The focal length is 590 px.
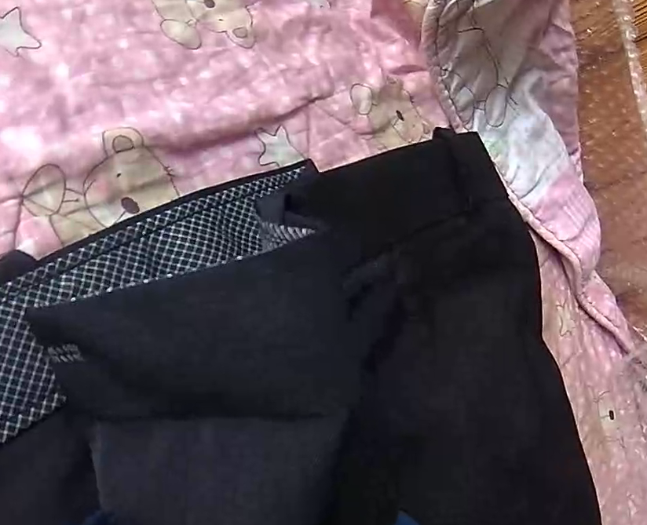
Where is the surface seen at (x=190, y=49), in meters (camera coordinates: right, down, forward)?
(-0.054, -0.094, 0.237)

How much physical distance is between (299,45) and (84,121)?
133 mm

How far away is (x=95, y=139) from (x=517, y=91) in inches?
10.86

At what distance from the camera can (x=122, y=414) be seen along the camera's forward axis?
0.150 metres

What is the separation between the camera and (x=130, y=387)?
149 millimetres

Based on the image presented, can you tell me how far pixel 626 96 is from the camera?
14.13 inches

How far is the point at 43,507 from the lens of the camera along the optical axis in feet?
0.452

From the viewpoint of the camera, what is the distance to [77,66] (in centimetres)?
19.8

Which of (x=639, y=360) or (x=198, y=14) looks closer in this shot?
(x=198, y=14)

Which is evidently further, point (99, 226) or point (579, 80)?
point (579, 80)

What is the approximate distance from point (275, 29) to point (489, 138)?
162 millimetres

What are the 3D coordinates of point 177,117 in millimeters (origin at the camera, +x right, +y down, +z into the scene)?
(-54, -57, 217)

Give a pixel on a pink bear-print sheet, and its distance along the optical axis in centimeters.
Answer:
(10, 111), 17.5 centimeters

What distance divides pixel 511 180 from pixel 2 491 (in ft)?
1.127

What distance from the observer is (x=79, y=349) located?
0.147 meters

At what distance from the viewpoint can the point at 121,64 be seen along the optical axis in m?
0.212

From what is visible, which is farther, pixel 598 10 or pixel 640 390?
pixel 640 390

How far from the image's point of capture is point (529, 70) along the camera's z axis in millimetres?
352
